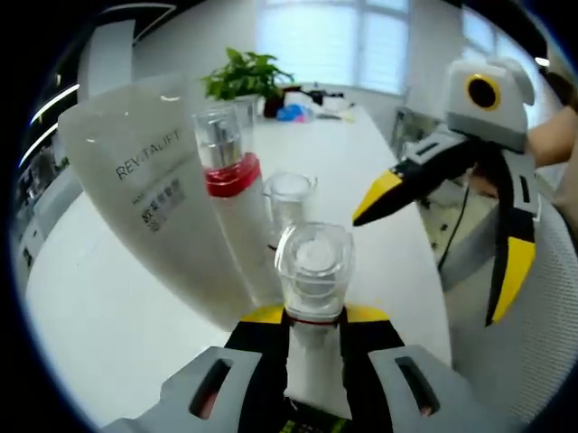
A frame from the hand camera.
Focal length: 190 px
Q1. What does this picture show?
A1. It shows a gripper at work among cosmetic-style containers on a white table in a bright room, with another similar gripper to the right.

Q2. Out of the short bottle at <289, 198> and the point at <178, 265>, which is closer in?
A2. the point at <178, 265>

Q3. Where along the depth axis is the red-collared bottle at <230, 203>, counting from the camera?
A3. 9.7 centimeters

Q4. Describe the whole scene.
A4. A fisheye view shows a gripper at a white table, with a clear-topped container between its fingers and a white Revitalift package and other containers behind it. A second gripper with yellow-tipped fingers is on the right, next to a person's arm. A green plant and some small items sit at the far end of the table, near bright windows.

Q5. Can you tell how far the tube at <149, 212> is from the camera?
A5. 4.9 centimeters

Q6. Tell me the distance between the red-collared bottle at <230, 203> and the point at <312, 317>.
A6. 7.1 centimeters

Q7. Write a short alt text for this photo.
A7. A gripper with black and yellow fingers closes around a small clear-topped container at a white table.

